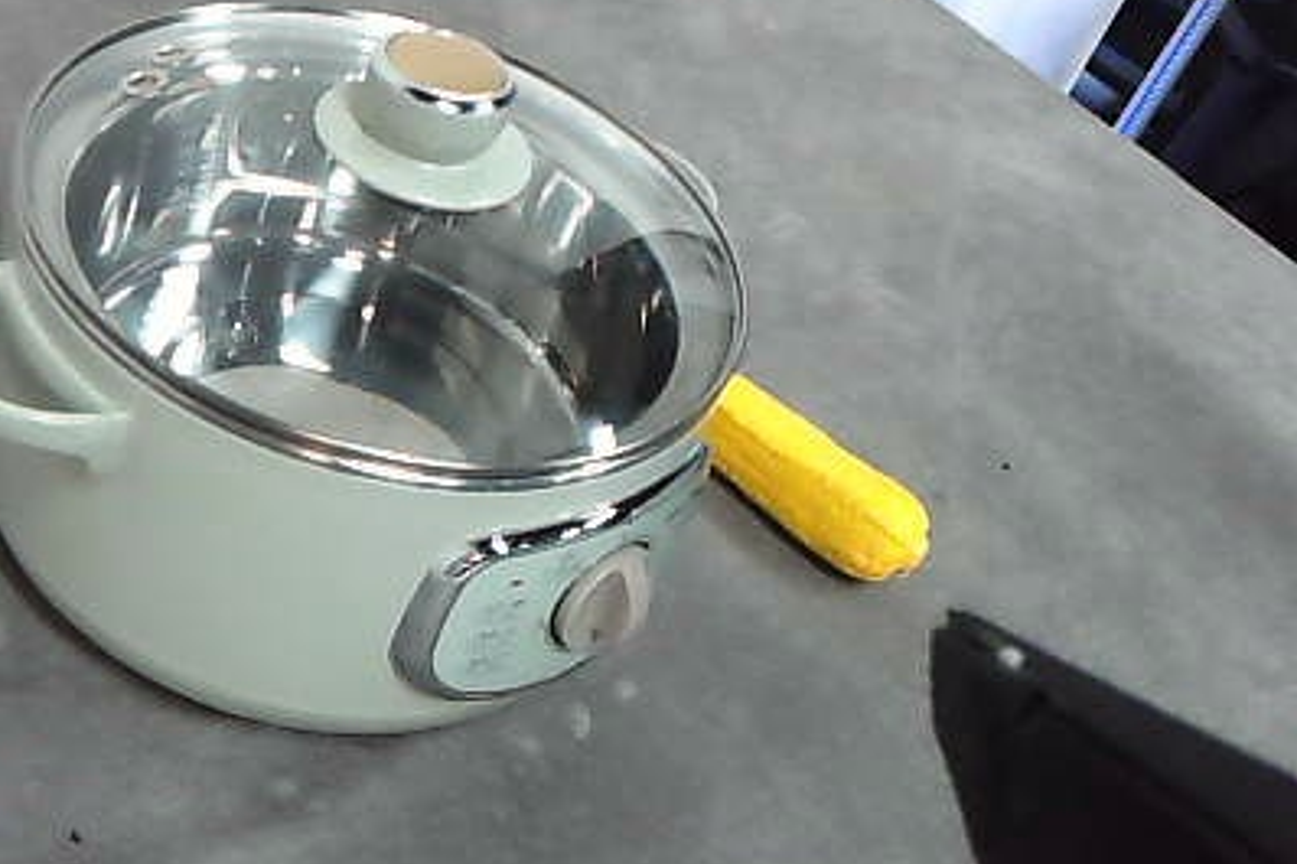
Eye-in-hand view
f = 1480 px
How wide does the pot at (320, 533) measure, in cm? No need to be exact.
22
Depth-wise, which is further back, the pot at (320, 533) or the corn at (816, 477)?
corn
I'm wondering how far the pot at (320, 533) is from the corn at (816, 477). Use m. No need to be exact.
0.27
